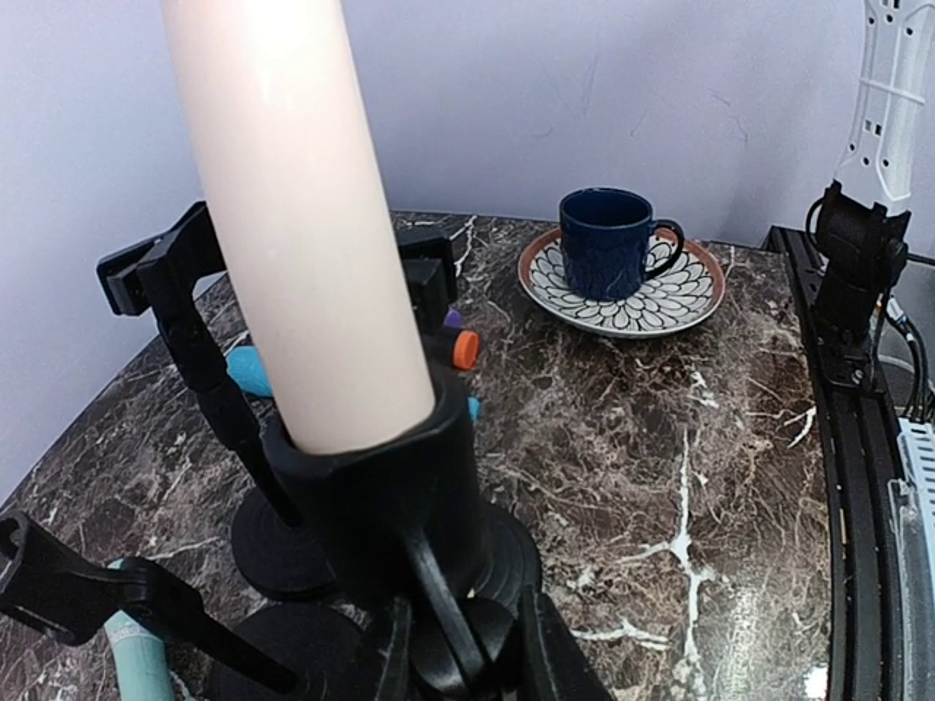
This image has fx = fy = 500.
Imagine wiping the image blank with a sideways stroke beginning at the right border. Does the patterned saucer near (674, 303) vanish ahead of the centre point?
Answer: yes
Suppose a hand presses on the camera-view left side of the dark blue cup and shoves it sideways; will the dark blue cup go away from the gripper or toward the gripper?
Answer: away from the gripper
